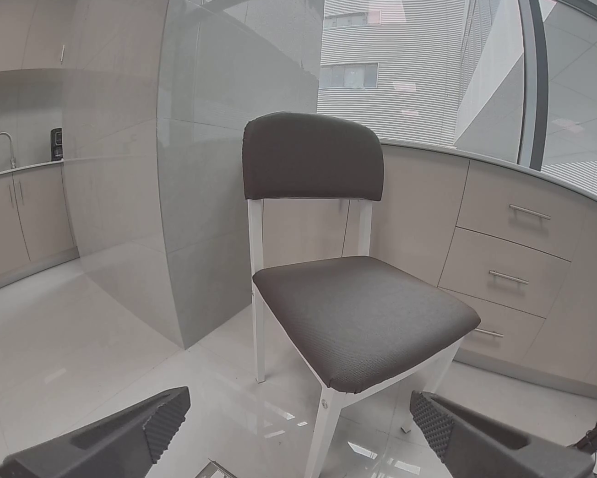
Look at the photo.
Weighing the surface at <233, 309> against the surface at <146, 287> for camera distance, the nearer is the surface at <146, 287>.
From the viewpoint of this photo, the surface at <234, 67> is 74.8 cm away.
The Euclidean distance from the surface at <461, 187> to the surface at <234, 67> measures 86.5 cm.
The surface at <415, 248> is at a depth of 78.6 cm.
